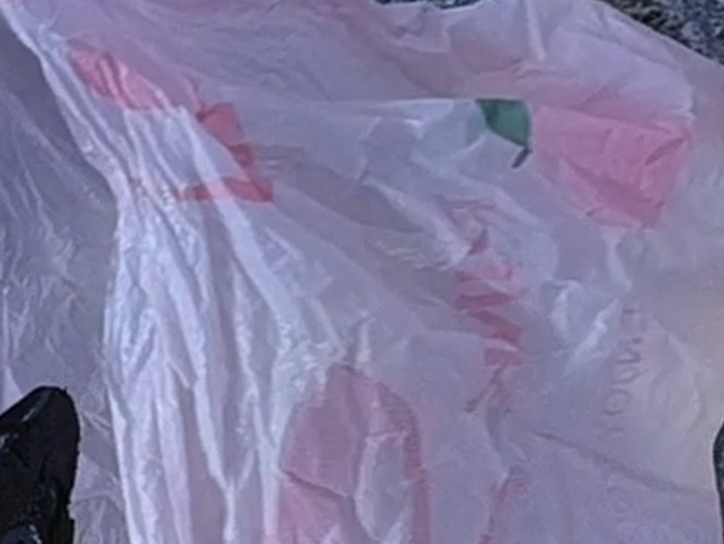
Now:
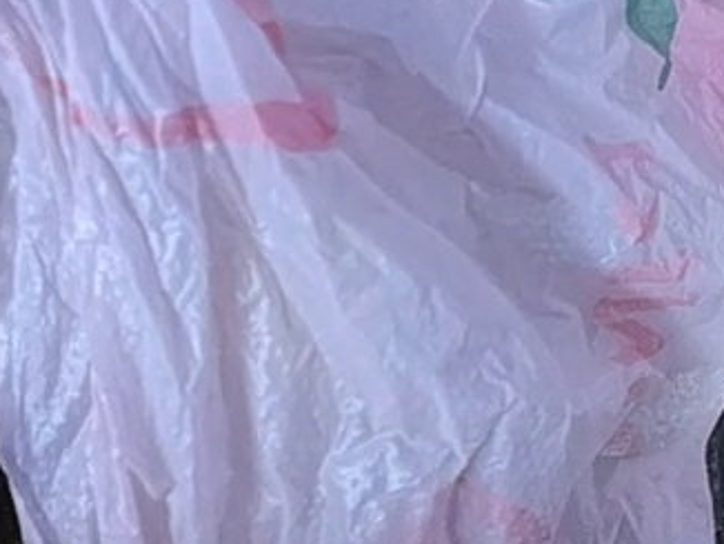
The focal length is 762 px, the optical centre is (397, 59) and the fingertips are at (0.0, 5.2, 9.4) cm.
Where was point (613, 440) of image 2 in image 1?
[490, 394]
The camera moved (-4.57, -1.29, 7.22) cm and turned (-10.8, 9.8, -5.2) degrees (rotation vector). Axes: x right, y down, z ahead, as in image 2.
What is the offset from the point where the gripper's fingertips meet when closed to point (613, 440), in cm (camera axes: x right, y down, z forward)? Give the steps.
In image 1: (490, 394)
Lens distortion: significant, but it mostly cancels in the depth
With the camera's turn undone = (490, 394) rotated by (10.8, -9.8, 5.2) degrees = (335, 234)
Shift in x = 335 - 613 = -278 px
Pixels from centre = 335 - 397 = -62 px
Depth = (focal length · move right - pixels from centre · move ahead) / shift = (762 · (-4.57) - (-62) · 7.22) / (-278) = (-3482.34 - (-447.64)) / (-278) = -3034.7 / (-278) = 10.9 cm
Right of the camera ≈ 3.5 cm
Down from the camera ≈ 6.2 cm
From the fingertips = (right, down, depth) - fingertips = (3.5, 6.2, 10.9) - (0.0, 5.2, 9.4) = (3.5, 1.0, 1.5) cm
Would the fingertips close on that exact spot? maybe
